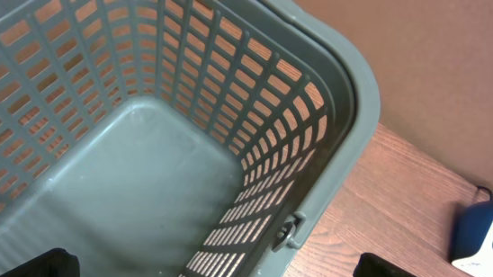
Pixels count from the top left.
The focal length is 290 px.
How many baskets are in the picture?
There is one basket.
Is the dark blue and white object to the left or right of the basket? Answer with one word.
Right
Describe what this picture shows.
An empty grey-green plastic basket with slotted sides sits on a brown wood-like surface, with part of a dark blue and white object at the right edge and dark gripper tips at the bottom.
How far from the tips of my gripper is the basket near column 347, row 81 in inches? No need to be exact. Digits only.
8
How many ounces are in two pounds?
There are 32 ounces in two pounds.
